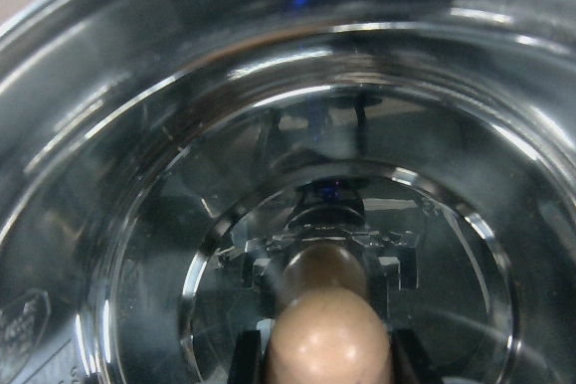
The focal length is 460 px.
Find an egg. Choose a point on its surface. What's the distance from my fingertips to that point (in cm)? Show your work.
Where the fingertips would meet: at (325, 356), depth ≈ 16.0 cm
Egg: at (328, 378), depth ≈ 12.3 cm
Forward = object depth - fingertip depth = 12.3 - 16.0 = -3.7 cm
Right of the fingertips ≈ -0.2 cm
Down from the fingertips ≈ -0.8 cm
Straight-line distance = sqrt(forward^2 + right^2 + down^2) = sqrt((-3.7)^2 + (-0.2)^2 + (-0.8)^2) = 3.8 cm
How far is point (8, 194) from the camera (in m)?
0.100
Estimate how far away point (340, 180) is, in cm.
17.9
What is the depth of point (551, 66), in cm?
11.0
